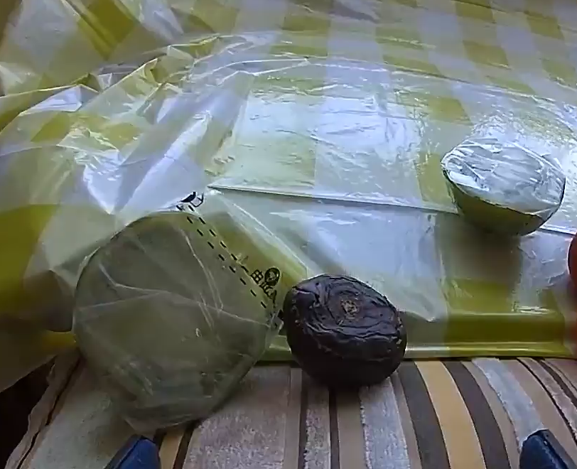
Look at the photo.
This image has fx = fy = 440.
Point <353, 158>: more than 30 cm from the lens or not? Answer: No
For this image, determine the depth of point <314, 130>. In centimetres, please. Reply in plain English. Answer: The depth of point <314, 130> is 27.6 cm.
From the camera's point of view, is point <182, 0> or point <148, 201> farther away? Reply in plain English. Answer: Between point <148, 201> and point <182, 0>, the more distant from the lens is point <182, 0>.
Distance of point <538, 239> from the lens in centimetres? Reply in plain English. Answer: The picture puts point <538, 239> at a depth of 20.4 cm.
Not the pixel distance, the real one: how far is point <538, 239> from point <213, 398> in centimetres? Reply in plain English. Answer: Taking depth into account, point <538, 239> and point <213, 398> are 18.0 cm apart.
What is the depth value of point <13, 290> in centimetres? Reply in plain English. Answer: In this image, the depth of point <13, 290> is roughly 14.5 cm.
